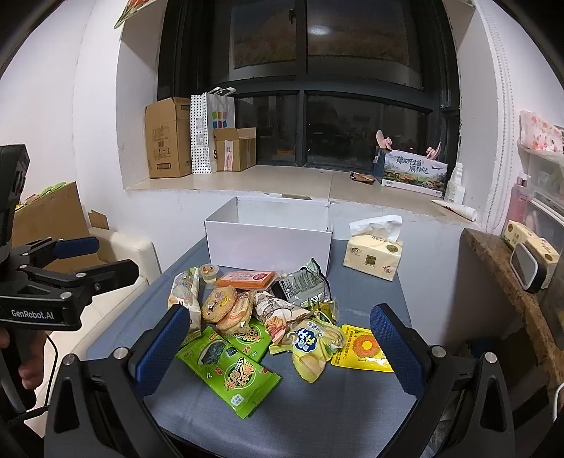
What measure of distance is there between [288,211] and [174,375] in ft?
1.708

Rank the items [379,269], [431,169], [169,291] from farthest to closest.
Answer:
[431,169], [379,269], [169,291]

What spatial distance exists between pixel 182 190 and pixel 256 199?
30.3 cm

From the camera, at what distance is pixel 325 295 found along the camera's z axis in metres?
0.392

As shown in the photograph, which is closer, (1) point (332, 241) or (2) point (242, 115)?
(1) point (332, 241)

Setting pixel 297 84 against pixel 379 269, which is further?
pixel 297 84

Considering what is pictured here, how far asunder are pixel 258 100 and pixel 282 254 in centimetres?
98.2

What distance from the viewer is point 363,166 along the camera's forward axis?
1.035 metres

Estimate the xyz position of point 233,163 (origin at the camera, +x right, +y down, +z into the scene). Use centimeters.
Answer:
(-20.9, -38.2, 96.6)

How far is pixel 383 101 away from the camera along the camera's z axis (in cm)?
82.9

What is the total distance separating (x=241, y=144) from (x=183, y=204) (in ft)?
1.338

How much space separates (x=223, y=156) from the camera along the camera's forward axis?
962 millimetres

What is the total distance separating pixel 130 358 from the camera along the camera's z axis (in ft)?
0.202

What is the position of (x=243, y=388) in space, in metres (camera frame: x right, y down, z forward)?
(-0.044, 0.187, 0.234)

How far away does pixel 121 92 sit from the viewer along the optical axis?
610mm

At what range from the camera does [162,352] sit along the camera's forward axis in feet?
0.248

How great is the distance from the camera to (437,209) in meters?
0.593
